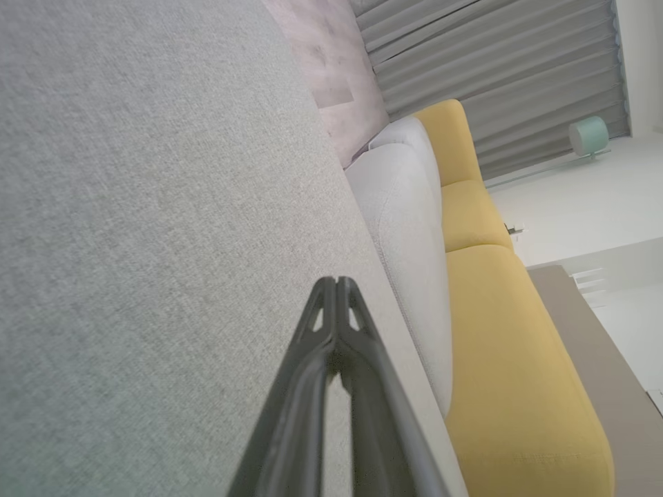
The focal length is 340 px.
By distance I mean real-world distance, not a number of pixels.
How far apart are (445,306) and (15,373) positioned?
1.018 meters

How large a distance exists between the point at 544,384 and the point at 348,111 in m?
1.734

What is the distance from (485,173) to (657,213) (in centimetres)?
180.2

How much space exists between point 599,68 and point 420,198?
10.010ft

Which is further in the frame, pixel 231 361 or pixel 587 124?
pixel 587 124

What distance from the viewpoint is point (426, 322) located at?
72.2 centimetres

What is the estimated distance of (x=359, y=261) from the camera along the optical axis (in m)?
0.373

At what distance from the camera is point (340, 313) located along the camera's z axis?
0.084m

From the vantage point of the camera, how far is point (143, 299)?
0.454 feet

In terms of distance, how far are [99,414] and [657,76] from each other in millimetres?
4184

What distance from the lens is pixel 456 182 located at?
2694mm

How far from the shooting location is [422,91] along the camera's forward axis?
3.317m

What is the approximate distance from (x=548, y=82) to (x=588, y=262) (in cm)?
212.8

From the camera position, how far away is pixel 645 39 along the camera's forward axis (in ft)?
8.739

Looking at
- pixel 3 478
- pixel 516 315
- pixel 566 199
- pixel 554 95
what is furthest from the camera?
pixel 554 95

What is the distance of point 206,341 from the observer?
16.0cm

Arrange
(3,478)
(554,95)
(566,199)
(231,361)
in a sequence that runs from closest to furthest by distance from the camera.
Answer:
(3,478)
(231,361)
(566,199)
(554,95)

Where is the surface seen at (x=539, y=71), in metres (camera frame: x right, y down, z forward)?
(1.872, -1.597, 3.001)

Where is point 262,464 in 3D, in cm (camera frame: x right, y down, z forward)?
(-1.1, 3.4, 5.1)

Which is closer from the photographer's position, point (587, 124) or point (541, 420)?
point (541, 420)

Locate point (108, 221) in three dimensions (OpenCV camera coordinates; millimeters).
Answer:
(-90, -11, 135)

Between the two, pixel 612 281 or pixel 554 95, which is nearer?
pixel 612 281

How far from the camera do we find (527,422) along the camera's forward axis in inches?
29.88
